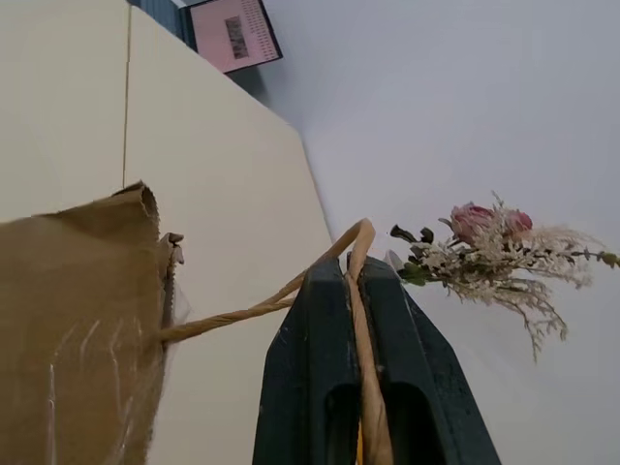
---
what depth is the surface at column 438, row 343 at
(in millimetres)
~68 mm
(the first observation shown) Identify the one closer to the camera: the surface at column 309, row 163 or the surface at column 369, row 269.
The surface at column 369, row 269
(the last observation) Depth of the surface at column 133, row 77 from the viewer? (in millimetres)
~463 mm
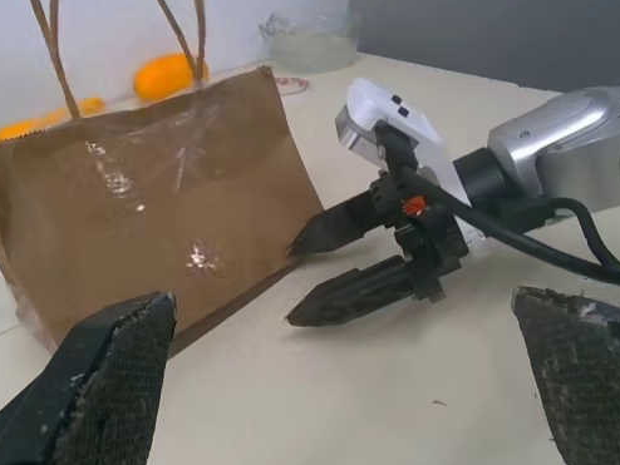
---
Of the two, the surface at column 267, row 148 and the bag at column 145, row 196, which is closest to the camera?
The bag at column 145, row 196
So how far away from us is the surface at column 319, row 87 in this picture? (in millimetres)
~716 mm
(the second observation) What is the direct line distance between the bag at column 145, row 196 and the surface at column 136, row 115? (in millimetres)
~45 mm
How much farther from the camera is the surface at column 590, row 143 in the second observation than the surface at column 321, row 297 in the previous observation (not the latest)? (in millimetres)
163 mm
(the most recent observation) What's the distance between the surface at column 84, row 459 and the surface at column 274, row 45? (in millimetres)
~780 mm
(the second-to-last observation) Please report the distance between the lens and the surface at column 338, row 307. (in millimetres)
~71 mm
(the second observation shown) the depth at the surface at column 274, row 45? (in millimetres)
~773 mm
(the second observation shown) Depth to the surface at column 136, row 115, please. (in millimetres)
~280 mm
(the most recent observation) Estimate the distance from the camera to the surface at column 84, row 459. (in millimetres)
~60 mm
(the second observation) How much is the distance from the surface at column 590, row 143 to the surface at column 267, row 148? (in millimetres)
~186 mm
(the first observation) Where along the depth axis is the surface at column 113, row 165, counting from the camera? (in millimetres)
~371 mm
